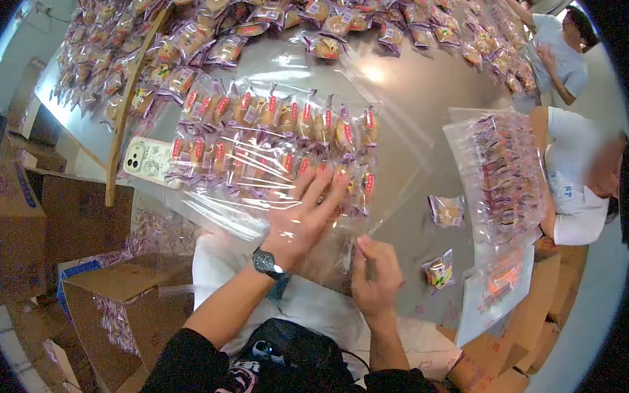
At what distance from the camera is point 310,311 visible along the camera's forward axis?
1.494 ft

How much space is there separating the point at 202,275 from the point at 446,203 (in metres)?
0.557

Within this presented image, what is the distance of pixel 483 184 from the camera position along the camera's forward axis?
1.425 feet

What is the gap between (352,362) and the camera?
0.400 m

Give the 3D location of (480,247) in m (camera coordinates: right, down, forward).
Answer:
(0.412, 0.125, 0.421)

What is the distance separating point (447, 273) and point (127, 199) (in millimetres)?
1380

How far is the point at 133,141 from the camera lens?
333mm

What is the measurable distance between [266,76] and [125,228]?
1.128 m

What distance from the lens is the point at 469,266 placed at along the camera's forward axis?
1.370 ft

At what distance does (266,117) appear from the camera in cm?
32.5

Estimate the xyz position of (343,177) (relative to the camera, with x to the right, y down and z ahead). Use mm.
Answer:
(43, -28, 326)

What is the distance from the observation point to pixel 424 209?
424 millimetres

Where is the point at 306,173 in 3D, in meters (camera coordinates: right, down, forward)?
(-0.011, -0.034, 0.330)

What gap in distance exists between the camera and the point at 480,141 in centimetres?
44.0

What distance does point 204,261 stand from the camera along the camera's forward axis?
460mm
